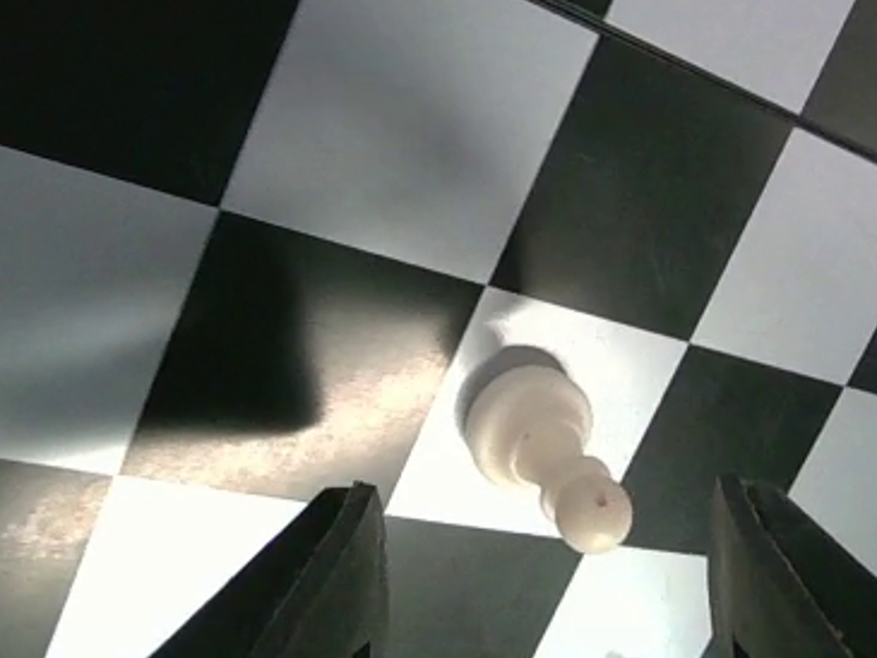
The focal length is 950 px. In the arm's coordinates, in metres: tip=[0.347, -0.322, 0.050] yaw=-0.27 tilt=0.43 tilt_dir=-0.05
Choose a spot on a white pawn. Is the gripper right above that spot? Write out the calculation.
White pawn: pixel (537, 431)
Going straight down, the gripper lands at: (517, 487)
Error right in the image ≈ 0.005 m
Error up in the image ≈ 0.002 m
Image right, in the arm's axes = (cos(yaw), sin(yaw)) = (cos(-0.27), sin(-0.27)) = (0.964, -0.267)
Image up, in the arm's axes = (-sin(yaw), cos(yaw)) = (0.267, 0.964)
Move = error right * image right + error up * image up = 0.005 * (0.964, -0.267) + 0.002 * (0.267, 0.964) = (0.005, 0.001) m
Target = tip + move = (0.347, -0.322) + (0.005, 0.001) = (0.352, -0.321) m
Length of the move = sqrt(0.005^2 + 0.001^2) = 0.005 m
Lined up (within 0.02 m)? 0.005 < 0.02, so yes
